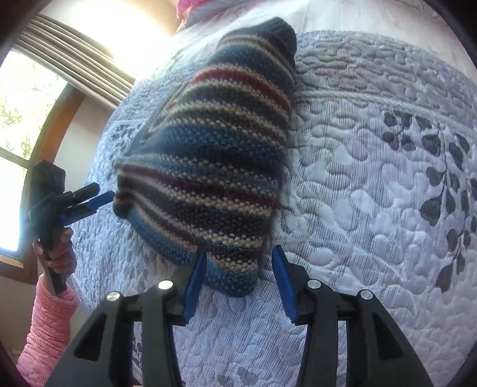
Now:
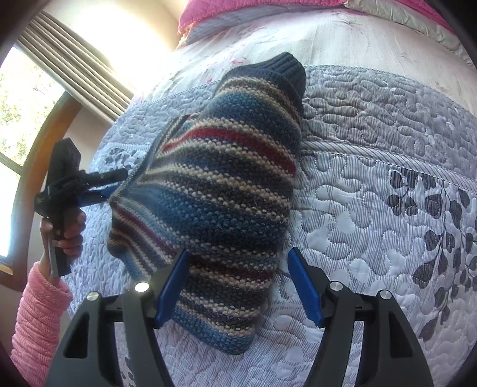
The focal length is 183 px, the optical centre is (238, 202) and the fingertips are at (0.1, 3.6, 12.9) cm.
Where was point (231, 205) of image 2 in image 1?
[228, 127]
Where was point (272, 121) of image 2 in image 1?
[264, 65]
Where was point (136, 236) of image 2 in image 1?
[140, 186]
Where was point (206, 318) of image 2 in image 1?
[207, 253]
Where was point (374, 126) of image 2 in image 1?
[364, 76]
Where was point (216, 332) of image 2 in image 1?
[218, 268]
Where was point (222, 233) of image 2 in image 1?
[220, 151]
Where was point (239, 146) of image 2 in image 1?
[234, 81]
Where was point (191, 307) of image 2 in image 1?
[192, 242]
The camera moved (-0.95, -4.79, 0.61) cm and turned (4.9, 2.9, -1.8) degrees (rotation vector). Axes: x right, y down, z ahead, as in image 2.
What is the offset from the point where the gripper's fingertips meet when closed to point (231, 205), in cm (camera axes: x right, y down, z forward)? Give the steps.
Match in image 1: (228, 127)
Lens distortion: small
Corrected for the turn = (228, 127) rotated by (-4.9, -2.9, 1.8) degrees = (221, 144)
Parallax in y = 144 − 205 = -61 px
Pixels from centre = 144 − 202 = -58 px
Depth = (focal length × move down − pixels from centre × move ahead) / parallax = (183 × (-4.79) − (-58) × 0.61) / (-61) = (-876.57 − (-35.38)) / (-61) = -841.19 / (-61) = 13.8 cm
Right of the camera = (x − centre x) × depth / focal length = (231 − 238) × 13.8 / 183 = -0.5 cm
Down from the camera = (y − centre y) × depth / focal length = (205 − 202) × 13.8 / 183 = 0.2 cm
From the fingertips = (right, down, depth) − fingertips = (-0.5, 0.2, 13.8) − (0.1, 3.6, 12.9) = (-0.6, -3.4, 0.9) cm
Is that point where the fingertips would close? no
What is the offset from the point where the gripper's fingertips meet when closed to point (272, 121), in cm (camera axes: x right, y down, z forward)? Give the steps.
Match in image 1: (264, 65)
Lens distortion: too large to triangulate
Depth ≈ 14.5 cm
Right of the camera ≈ 3.0 cm
Down from the camera ≈ -6.9 cm
From the fingertips = (right, down, depth) − fingertips = (3.0, -6.9, 14.5) − (0.1, 3.6, 12.9) = (2.9, -10.5, 1.6) cm
Is that point where the fingertips would close? no
